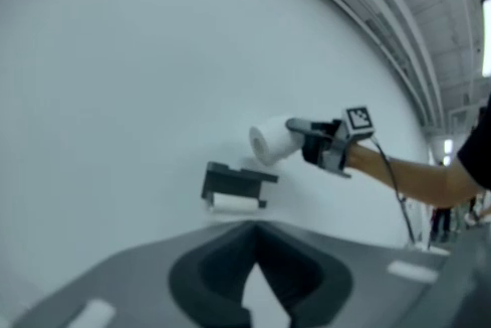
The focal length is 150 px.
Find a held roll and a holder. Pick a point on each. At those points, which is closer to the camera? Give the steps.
Held roll: pixel (270, 140), depth ≈ 32.6 cm
Holder: pixel (232, 182), depth ≈ 41.5 cm
Comparison: 32.6 < 41.5
Answer: held roll
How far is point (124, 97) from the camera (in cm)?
32.1
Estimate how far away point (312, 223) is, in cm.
52.6
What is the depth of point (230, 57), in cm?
46.7
